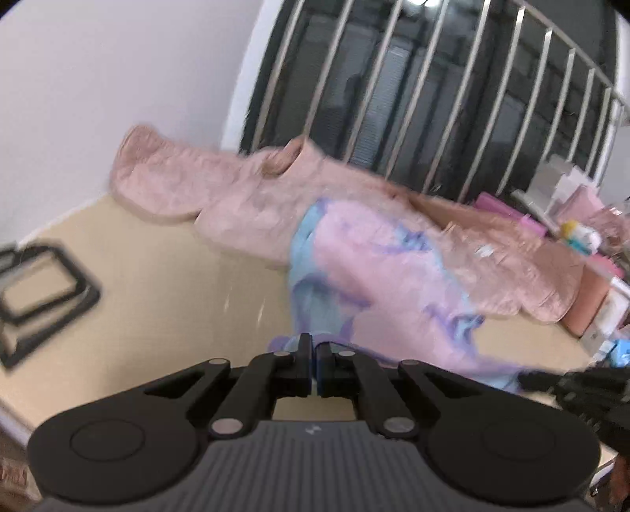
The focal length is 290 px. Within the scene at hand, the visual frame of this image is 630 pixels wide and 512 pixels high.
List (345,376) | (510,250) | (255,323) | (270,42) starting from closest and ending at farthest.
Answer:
(345,376), (255,323), (510,250), (270,42)

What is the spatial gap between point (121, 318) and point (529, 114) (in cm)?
115.2

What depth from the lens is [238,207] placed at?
41.5 cm

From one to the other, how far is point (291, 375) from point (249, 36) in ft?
3.239

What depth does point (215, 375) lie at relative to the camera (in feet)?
0.260

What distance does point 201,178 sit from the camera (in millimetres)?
504

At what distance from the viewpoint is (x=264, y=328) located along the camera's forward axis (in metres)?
0.241

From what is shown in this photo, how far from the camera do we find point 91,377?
0.144m

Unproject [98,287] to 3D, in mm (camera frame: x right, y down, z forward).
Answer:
(-187, 16, 203)

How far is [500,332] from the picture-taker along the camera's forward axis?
353mm

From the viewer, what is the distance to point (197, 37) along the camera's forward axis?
1.447 feet

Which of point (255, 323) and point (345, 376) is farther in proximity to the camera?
point (255, 323)

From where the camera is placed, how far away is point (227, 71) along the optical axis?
26.49 inches

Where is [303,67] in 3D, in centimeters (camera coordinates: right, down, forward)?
(-3.5, -60.2, 73.1)

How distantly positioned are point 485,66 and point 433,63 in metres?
0.205

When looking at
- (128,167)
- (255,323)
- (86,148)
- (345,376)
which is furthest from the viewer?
(128,167)

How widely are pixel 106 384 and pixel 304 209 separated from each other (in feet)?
1.358

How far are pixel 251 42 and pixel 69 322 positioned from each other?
3.098ft

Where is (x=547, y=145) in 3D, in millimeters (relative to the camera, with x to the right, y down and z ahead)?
(828, -437, 732)

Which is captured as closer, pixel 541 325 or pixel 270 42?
pixel 541 325

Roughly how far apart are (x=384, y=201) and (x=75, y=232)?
2.260 feet

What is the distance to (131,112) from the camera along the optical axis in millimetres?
363

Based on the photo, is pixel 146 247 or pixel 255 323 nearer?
pixel 255 323
